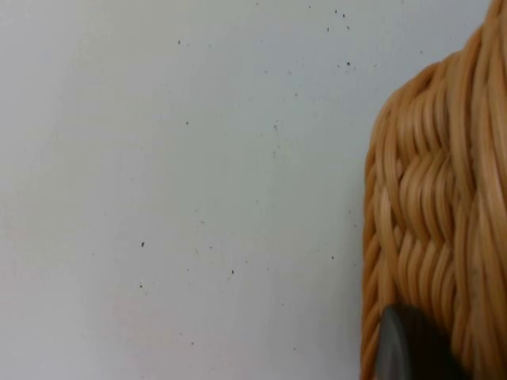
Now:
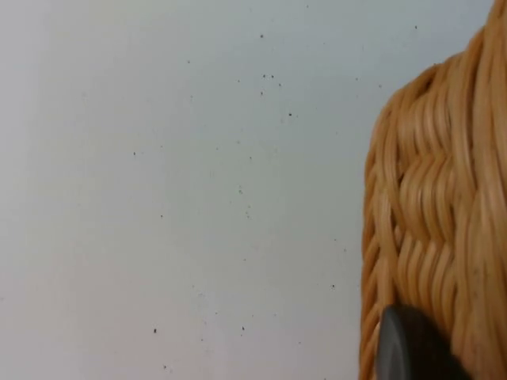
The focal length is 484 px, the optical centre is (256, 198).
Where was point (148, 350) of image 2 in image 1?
[132, 266]
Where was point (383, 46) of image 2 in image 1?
[454, 27]
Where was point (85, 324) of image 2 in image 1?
[72, 217]
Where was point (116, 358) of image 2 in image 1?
[96, 265]
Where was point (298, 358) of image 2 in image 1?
[281, 321]
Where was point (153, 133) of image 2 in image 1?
[204, 29]
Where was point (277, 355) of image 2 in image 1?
[262, 313]
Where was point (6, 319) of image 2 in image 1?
out of view
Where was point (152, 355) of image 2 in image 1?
[135, 274]
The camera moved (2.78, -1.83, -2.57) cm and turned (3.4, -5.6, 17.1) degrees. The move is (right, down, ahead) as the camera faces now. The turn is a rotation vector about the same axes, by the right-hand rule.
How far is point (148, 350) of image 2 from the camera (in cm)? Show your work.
Match in image 1: (132, 266)
Lens distortion: small
With the camera's turn undone = (132, 266) rotated by (-3.4, 5.6, -17.1) degrees = (209, 320)
Parallax in x = 209 - 148 = 61 px
Pixels from centre = 209 - 256 = -47 px
Depth = (focal length × move right - pixels from centre × move ahead) / parallax = (484 × 2.78 - (-47) × (-2.57)) / 61 = (1345.52 - 120.79) / 61 = 1224.73 / 61 = 20.1 cm
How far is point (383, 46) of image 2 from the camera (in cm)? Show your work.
Match in image 1: (454, 27)
Lens distortion: small
With the camera's turn undone = (454, 27) rotated by (-3.4, 5.6, -17.1) degrees = (449, -6)
Parallax in x = 449 - 383 = 66 px
Pixels from centre = 449 - 256 = 193 px
Depth = (focal length × move right - pixels from centre × move ahead) / parallax = (484 × 2.78 - 193 × (-2.57)) / 66 = (1345.52 - (-496.01)) / 66 = 1841.53 / 66 = 27.9 cm
